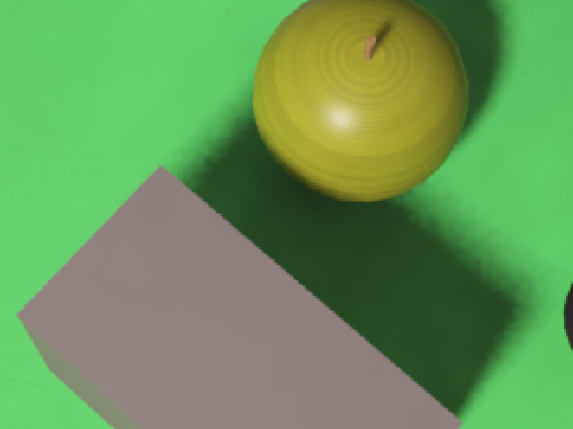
Depth of the spot at x=99, y=203 from the viewer? Tell me briefly.
Answer: 44.5 cm, roughly.
How far from the block at x=236, y=381 is the spot at x=267, y=384? Tell me briefly.
Answer: About 0.7 cm apart.
Find the depth of the spot at x=130, y=405. Answer in a sentence.
Answer: Its depth is about 36.0 cm.
